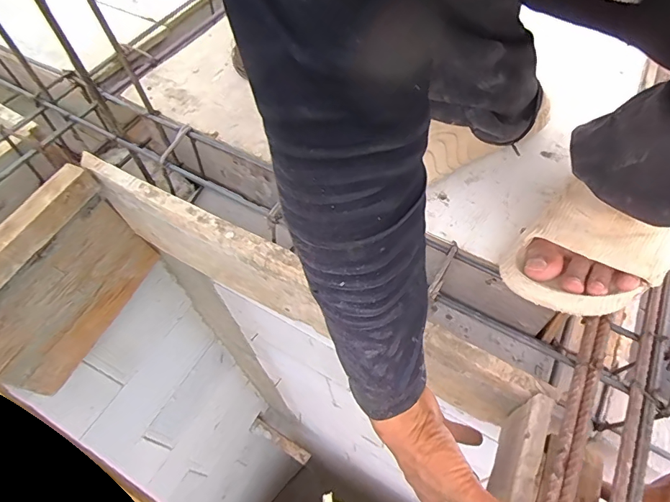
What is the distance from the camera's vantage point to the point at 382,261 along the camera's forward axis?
257 mm

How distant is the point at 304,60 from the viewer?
7.39 inches

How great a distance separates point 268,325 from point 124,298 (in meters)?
0.253

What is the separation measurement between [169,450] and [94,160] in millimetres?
953

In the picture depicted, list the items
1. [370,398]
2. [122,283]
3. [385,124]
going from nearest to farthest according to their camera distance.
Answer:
[385,124] < [370,398] < [122,283]

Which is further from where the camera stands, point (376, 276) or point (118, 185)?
point (118, 185)

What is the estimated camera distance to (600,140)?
39.1cm

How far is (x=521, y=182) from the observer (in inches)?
19.95

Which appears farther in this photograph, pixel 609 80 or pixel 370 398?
pixel 609 80

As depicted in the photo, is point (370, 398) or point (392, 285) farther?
point (370, 398)

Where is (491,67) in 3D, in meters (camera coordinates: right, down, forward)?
(0.155, -0.181, 0.415)

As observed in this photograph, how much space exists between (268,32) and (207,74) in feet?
1.661

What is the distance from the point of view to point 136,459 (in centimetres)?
112.3

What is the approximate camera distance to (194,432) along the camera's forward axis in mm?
1360

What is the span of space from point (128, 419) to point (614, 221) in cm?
103.5

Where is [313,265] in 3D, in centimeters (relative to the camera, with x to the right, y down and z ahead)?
(-1.2, 0.9, 25.6)

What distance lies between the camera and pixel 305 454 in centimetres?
177.9

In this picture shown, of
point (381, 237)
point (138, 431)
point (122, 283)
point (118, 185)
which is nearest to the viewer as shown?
point (381, 237)

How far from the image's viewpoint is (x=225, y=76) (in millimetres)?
637

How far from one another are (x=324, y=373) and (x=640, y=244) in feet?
2.170

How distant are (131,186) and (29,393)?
1.216 feet

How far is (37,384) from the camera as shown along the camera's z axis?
681 mm

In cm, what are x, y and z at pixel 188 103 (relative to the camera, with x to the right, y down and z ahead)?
(-19.9, -20.2, 60.7)
